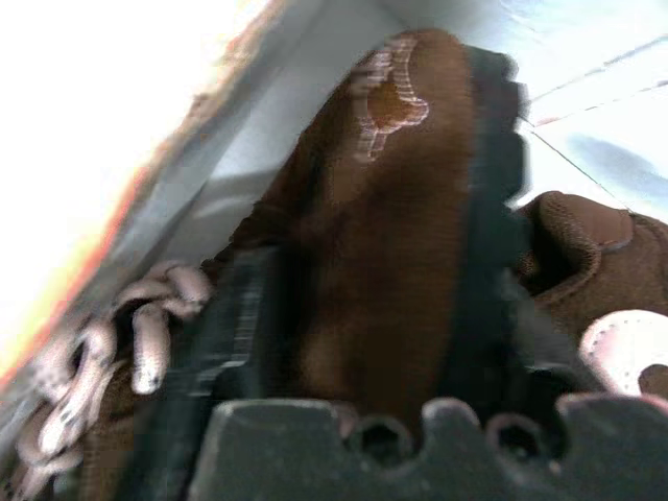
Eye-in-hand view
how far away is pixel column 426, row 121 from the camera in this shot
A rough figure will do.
3 inches
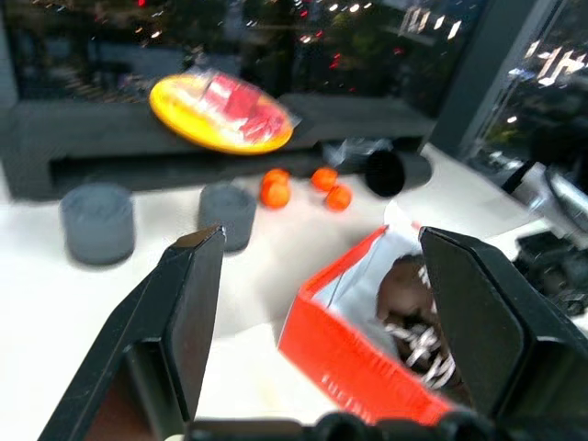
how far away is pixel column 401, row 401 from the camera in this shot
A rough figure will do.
10 inches
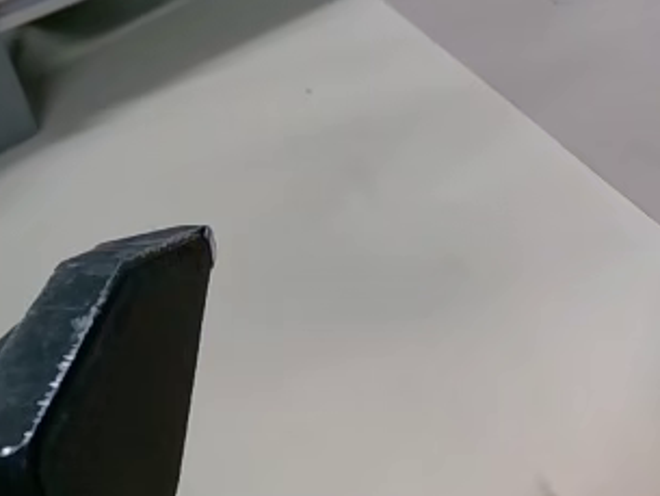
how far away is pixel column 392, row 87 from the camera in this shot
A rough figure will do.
16 inches
